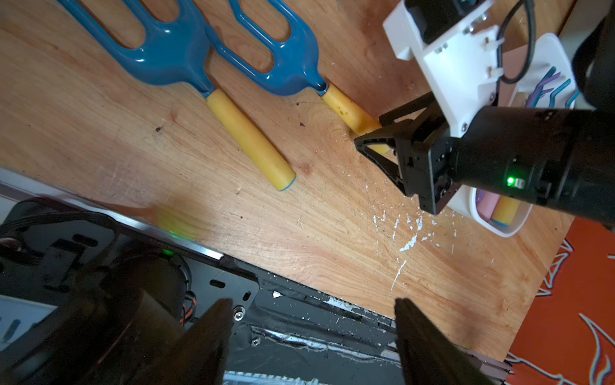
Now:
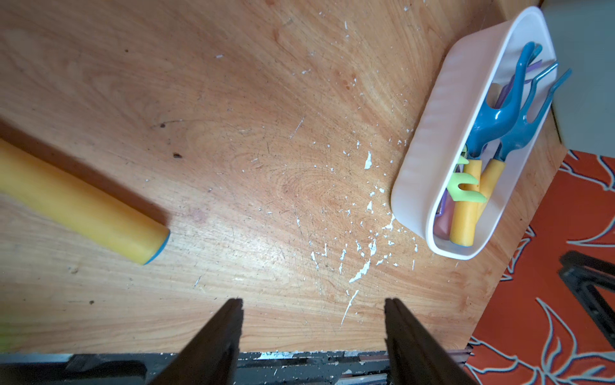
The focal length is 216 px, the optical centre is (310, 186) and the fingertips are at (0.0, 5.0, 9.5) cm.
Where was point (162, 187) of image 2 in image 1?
[290, 145]
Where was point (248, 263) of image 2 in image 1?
[331, 213]
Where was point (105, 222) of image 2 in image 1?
[269, 156]
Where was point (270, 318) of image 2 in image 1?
[340, 266]
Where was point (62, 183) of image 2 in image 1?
[253, 129]
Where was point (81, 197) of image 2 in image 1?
[260, 139]
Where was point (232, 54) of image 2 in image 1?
[340, 62]
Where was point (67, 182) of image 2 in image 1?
[254, 129]
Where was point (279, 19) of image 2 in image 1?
[368, 42]
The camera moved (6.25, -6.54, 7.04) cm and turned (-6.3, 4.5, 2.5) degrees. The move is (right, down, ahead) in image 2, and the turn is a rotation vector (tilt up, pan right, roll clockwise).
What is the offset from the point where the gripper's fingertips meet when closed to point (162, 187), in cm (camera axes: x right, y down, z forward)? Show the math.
Match in image 1: (290, 145)
Lens distortion: small
Without the rotation = (290, 145) rotated by (6.3, -4.5, -2.5) degrees = (270, 121)
Disparity in x = 270 - 162 = 108 px
Pixels from centre = 270 - 310 = -40 px
Depth = (focal length · move right - pixels from centre · move ahead) / disparity = (216 · 6.25 - (-40) · 7.04) / 108 = (1350 - (-281.6)) / 108 = 1631.6 / 108 = 15.1 cm
Right of the camera = (x - centre x) · depth / focal length = (162 - 310) · 15.1 / 216 = -10.3 cm
Down from the camera = (y - centre y) · depth / focal length = (187 - 186) · 15.1 / 216 = 0.1 cm
Offset = (right, down, depth) - fingertips = (-10.3, 0.1, 15.1) - (0.0, 5.0, 9.5) = (-10.3, -4.9, 5.6) cm
Between the fingers? no
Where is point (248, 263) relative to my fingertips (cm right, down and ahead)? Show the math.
Match in image 1: (331, 213)
Lens distortion: small
Without the rotation = (331, 213) rotated by (6.3, -4.5, -2.5) degrees = (314, 188)
Disparity in y = 188 - 263 = -75 px
Pixels from centre = 188 - 186 = 2 px
Depth = (focal length · move down - pixels from centre · move ahead) / disparity = (216 · (-6.54) - 2 · 7.04) / (-75) = (-1412.64 - 14.08) / (-75) = -1426.72 / (-75) = 19.0 cm
Right of the camera ≈ -5.5 cm
Down from the camera ≈ 6.3 cm
Offset = (right, down, depth) - fingertips = (-5.5, 6.3, 19.0) - (0.0, 5.0, 9.5) = (-5.5, 1.3, 9.5) cm
Between the fingers? no
